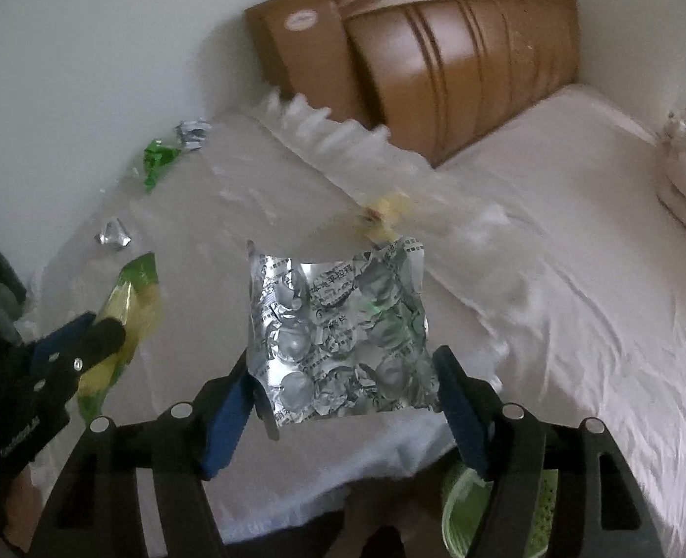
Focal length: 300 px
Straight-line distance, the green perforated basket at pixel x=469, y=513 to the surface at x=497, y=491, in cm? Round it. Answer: Approx. 75 centimeters
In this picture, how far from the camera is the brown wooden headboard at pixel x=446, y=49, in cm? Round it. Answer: Approx. 50 centimeters
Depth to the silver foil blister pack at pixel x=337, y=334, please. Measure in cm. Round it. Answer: Approx. 10 centimeters
